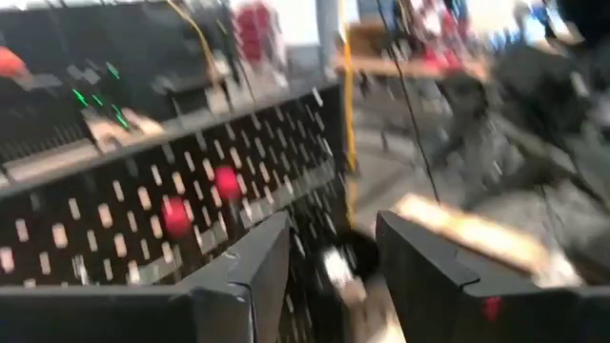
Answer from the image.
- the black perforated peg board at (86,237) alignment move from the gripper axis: 15.1cm to the left and 4.8cm down
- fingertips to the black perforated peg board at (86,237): 17.4cm
